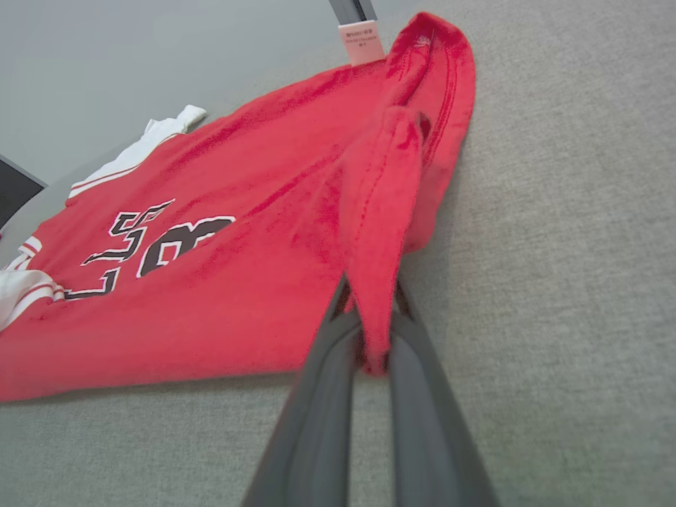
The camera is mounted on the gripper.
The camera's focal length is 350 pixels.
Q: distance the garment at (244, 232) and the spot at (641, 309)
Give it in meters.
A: They're about 0.182 metres apart.
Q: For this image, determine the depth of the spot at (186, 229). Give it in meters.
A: The depth is 0.230 metres.
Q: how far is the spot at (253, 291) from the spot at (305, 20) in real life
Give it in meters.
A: approx 0.603 metres
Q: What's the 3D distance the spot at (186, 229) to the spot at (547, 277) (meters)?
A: roughly 0.208 metres
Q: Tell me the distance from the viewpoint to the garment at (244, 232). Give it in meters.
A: Close to 0.198 metres.
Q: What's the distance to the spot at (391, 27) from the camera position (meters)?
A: Approximately 0.268 metres.
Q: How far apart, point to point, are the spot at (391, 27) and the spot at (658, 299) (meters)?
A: Estimated: 0.266 metres.
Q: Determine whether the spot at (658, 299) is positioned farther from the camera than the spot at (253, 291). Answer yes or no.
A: no
